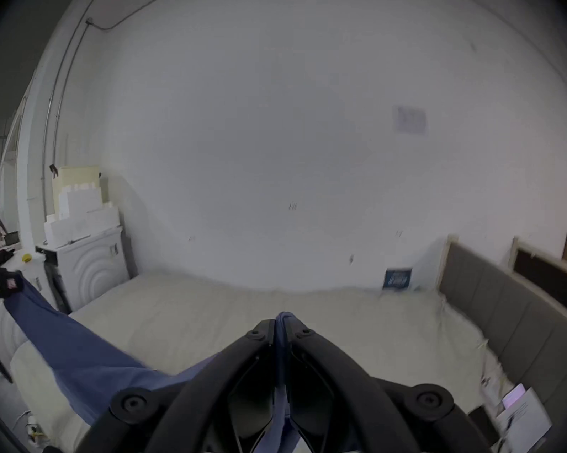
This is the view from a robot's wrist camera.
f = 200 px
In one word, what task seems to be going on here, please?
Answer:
Folding
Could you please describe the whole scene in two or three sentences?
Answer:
A black gripper holds a piece of blue fabric in front of a bed with a cream cover and a grey padded headboard. The bed stands against a plain white wall, with a white carved piece of furniture holding some boxes on the left. A dark blue item lies on the bed near the headboard.
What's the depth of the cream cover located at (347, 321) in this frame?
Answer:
0.810m
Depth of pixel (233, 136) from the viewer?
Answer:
1.055m
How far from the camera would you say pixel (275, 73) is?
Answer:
0.943m
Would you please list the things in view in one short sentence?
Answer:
There is a black gripper, a blue cloth, a bed with a cream cover, a grey headboard, a white wall, a small dark blue item and some boxes on white furniture.
